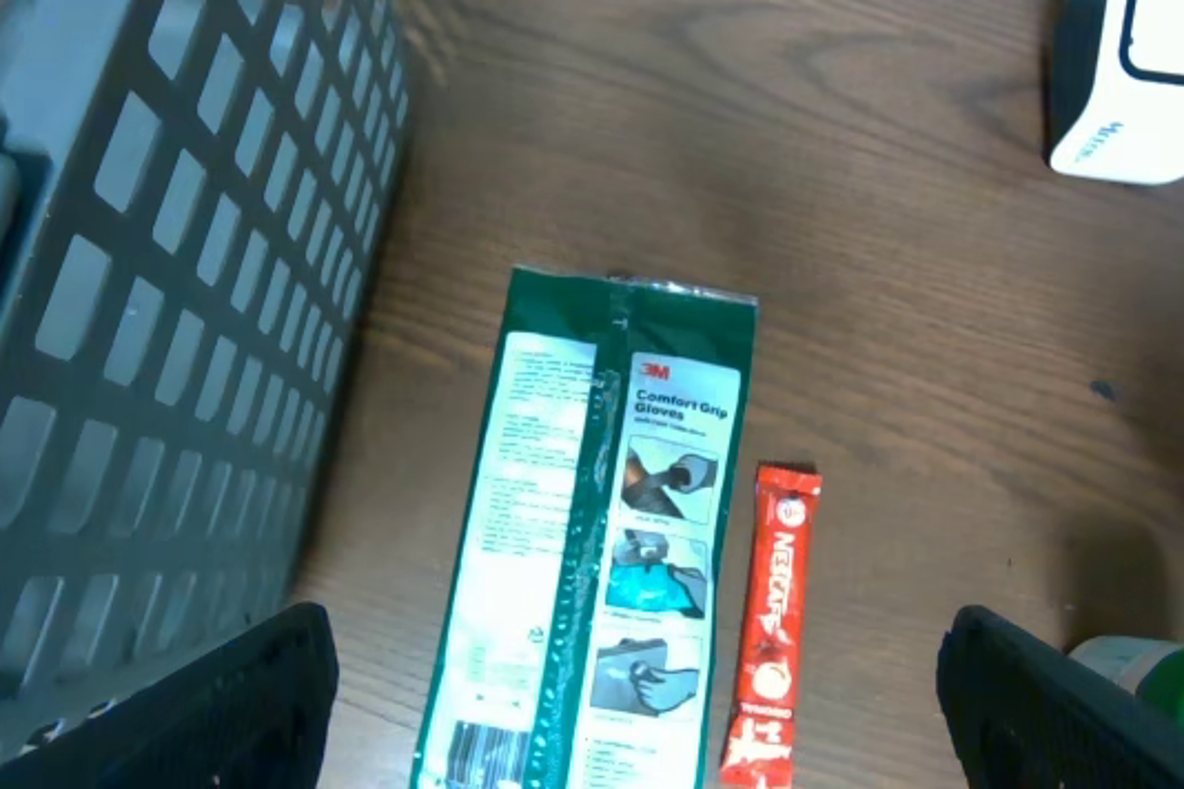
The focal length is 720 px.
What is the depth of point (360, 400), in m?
0.39
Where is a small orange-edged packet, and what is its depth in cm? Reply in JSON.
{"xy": [772, 756], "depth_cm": 34.5}
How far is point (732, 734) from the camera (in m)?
0.35
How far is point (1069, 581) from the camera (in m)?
0.38
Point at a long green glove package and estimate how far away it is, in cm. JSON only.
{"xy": [570, 685], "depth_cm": 34.2}
